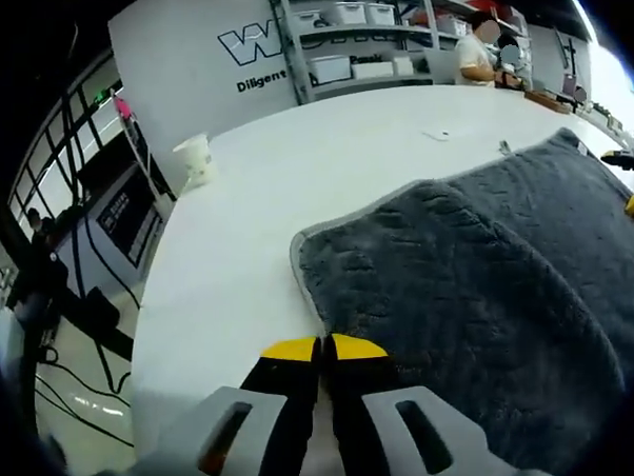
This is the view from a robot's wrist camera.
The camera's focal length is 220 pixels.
<question>What's the z-distance of point (159, 332) from the camera?</question>
<answer>152 millimetres.</answer>
<question>the depth at point (442, 345)?</question>
<answer>95 millimetres.</answer>
<question>How far away does point (407, 180) sit from the point where this was shot?</question>
<answer>226 millimetres.</answer>
<question>distance from camera to point (216, 385)?</question>
<answer>113 millimetres.</answer>
<question>Which lies at a shorter distance from the camera: point (419, 300) or point (319, 129)?</question>
<answer>Point (419, 300).</answer>
